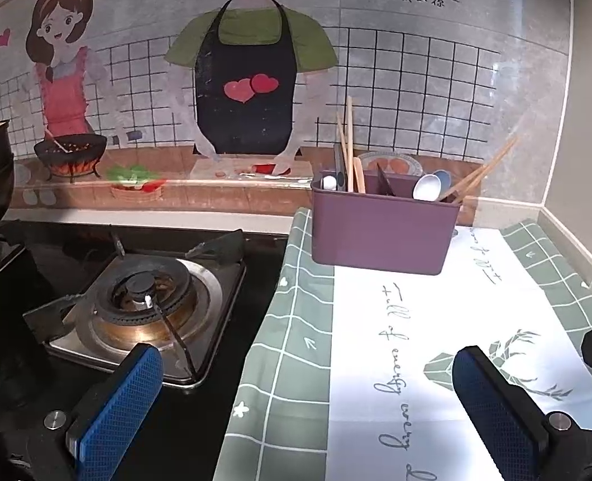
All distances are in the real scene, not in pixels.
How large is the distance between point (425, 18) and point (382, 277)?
385mm

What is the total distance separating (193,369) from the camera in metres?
0.285

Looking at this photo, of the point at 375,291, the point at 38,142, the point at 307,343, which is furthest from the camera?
the point at 38,142

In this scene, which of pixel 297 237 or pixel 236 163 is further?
pixel 236 163

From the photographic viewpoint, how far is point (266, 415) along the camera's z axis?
0.816 feet

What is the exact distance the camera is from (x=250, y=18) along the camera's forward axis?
436 mm

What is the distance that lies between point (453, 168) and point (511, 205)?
134 millimetres

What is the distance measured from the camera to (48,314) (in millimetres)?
285

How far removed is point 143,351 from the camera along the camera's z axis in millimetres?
96

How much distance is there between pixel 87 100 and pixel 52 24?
0.641ft

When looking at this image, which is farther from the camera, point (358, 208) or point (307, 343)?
point (358, 208)

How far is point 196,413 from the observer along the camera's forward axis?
0.833ft

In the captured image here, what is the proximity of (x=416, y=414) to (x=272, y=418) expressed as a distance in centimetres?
12.1

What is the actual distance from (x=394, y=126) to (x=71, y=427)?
531 mm

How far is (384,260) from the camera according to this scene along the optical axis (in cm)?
43.3

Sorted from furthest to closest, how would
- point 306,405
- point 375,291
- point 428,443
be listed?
point 375,291 → point 306,405 → point 428,443

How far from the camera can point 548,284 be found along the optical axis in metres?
0.398

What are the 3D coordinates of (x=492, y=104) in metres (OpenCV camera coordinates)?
(0.311, -0.219, 0.453)

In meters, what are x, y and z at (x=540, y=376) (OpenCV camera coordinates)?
(0.253, 0.142, 0.270)

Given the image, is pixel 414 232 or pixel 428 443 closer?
pixel 428 443

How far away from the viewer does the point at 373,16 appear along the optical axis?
41.6cm

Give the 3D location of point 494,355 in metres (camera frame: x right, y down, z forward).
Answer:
(0.209, 0.121, 0.305)

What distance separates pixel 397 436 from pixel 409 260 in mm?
243
